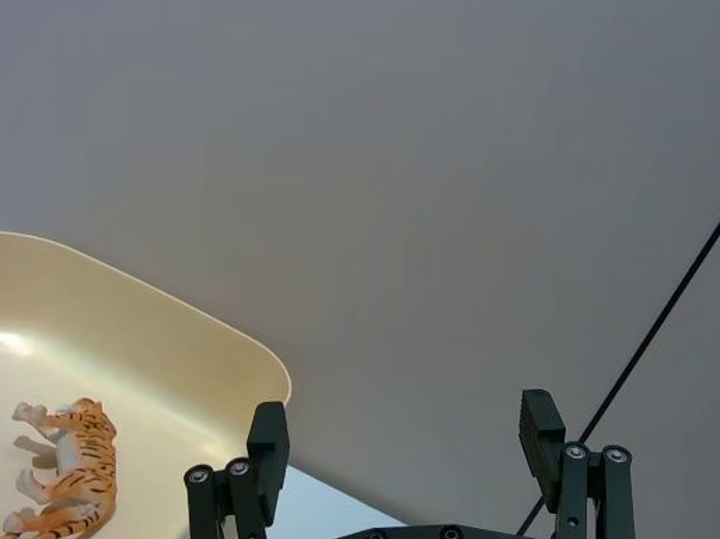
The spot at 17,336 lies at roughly forty centimetres from the camera.
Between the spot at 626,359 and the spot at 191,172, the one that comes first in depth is the spot at 626,359.
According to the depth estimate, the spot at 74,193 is thirty-nine centimetres from the camera.
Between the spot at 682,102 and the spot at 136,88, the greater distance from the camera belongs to the spot at 136,88.
